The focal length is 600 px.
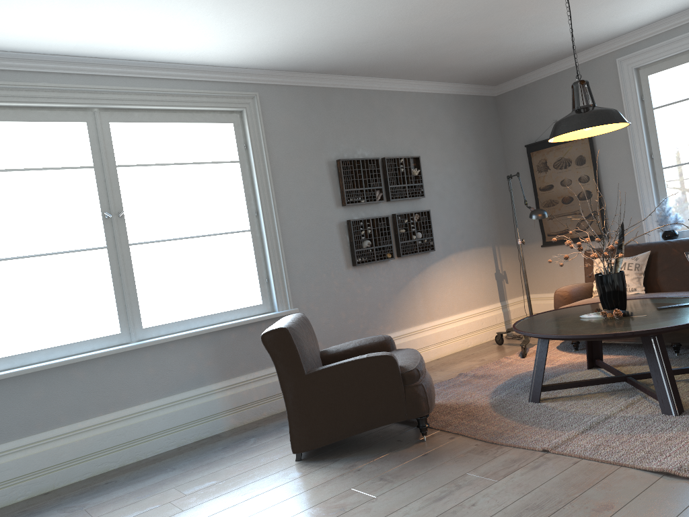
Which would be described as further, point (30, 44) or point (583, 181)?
point (583, 181)

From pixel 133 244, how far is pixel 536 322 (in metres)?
2.84

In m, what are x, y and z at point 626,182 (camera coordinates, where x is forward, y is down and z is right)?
(5.78, -0.70, 2.73)

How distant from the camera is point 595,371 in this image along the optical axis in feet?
14.1

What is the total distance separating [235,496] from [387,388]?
1.00 metres

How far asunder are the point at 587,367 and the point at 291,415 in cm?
238

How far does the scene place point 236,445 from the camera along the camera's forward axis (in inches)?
157

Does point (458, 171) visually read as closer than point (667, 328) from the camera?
No

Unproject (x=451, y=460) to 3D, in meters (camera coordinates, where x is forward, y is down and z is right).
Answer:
(3.10, 1.07, 0.56)

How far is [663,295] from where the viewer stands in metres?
4.55

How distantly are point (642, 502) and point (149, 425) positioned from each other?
10.0 ft

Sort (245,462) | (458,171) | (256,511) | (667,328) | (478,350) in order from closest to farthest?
(256,511), (667,328), (245,462), (478,350), (458,171)

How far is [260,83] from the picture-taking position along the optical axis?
4.91 metres

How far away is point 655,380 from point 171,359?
10.2 feet

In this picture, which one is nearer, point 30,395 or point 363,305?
point 30,395

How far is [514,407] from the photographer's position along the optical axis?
12.4 ft

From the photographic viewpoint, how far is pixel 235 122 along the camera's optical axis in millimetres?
4799

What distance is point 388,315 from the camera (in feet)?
18.1

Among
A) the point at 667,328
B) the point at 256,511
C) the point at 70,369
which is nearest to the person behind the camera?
the point at 256,511

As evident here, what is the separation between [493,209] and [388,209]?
1.55 metres

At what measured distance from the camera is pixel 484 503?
2.56 meters

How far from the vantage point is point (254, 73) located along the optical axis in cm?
484

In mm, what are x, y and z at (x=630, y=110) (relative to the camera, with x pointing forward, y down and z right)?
(5636, -1365, 2704)
